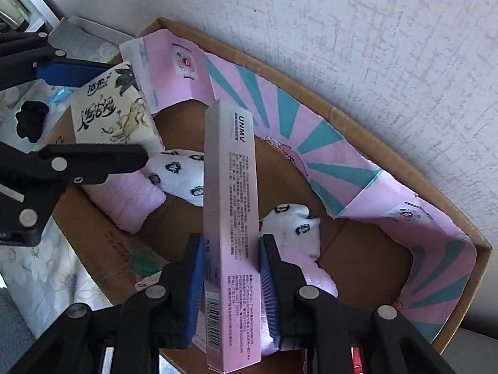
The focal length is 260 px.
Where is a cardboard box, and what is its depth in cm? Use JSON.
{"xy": [369, 267], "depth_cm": 18.9}
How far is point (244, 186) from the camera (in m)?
0.12
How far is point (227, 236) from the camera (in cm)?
11.1
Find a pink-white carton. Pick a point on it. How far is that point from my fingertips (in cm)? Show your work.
Where the fingertips would meet: at (231, 244), depth: about 12.9 cm
Pink-white carton: at (231, 202), depth: about 11.8 cm
Forward = object depth - fingertip depth = 11.8 - 12.9 = -1.1 cm
Right of the fingertips: about 0.0 cm
Down from the fingertips: about -2.3 cm
Distance = sqrt(forward^2 + right^2 + down^2) = sqrt((-1.1)^2 + 0.0^2 + (-2.3)^2) = 2.5 cm
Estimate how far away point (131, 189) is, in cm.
21.0
